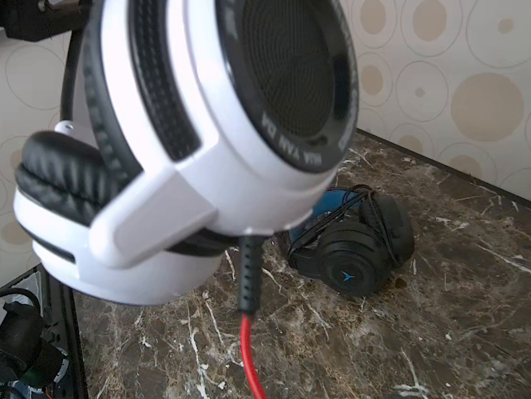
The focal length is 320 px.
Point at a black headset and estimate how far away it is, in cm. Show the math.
Pixel: (352, 251)
Edge pixels: (313, 278), (395, 200)
Span in the image = sqrt((395 - 313)**2 + (278 - 200)**2) = 113 px
True span ~ 15.1 cm
Depth = focal length * true span / span in the image = 320 * 15.1 / 113 = 42.8 cm
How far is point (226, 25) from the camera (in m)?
0.079
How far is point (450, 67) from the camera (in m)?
0.512
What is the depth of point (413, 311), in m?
0.425
